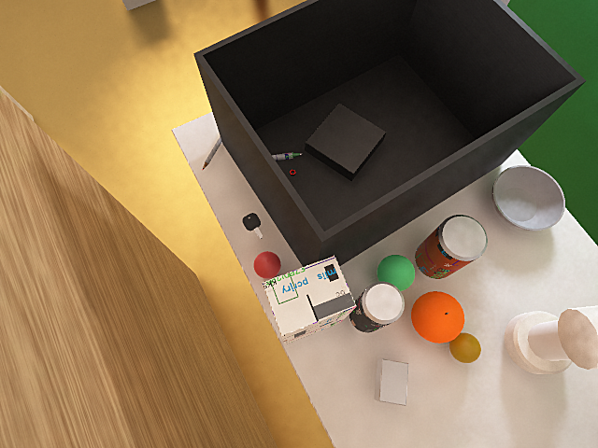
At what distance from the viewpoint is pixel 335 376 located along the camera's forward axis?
59.0 cm

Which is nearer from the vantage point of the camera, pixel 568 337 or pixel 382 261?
pixel 568 337

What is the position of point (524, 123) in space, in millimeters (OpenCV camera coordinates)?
(289, -129, 513)

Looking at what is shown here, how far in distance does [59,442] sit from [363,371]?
16.20 inches

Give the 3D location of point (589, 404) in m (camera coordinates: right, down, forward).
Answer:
(0.420, 0.262, 0.580)

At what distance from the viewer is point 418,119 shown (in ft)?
2.42

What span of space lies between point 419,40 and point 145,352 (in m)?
0.69

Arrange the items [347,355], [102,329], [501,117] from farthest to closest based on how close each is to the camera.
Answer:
1. [501,117]
2. [347,355]
3. [102,329]

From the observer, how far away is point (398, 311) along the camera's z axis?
491 mm

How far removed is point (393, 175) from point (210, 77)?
0.35 m

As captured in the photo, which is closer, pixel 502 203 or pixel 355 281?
pixel 355 281

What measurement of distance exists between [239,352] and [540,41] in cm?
126.7

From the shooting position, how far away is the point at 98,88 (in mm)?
1821

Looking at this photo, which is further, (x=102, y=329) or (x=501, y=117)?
(x=501, y=117)

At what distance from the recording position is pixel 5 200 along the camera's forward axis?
386mm

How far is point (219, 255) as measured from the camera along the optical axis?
1560 mm

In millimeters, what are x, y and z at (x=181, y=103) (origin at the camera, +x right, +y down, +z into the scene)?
(-527, -543, 1797)

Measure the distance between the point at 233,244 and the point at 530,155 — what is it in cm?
91.9

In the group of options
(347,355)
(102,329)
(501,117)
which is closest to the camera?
(102,329)

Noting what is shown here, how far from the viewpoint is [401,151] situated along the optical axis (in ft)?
2.35

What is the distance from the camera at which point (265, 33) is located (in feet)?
1.78

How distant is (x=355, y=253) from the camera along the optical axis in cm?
62.5

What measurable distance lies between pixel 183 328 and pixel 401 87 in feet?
2.18
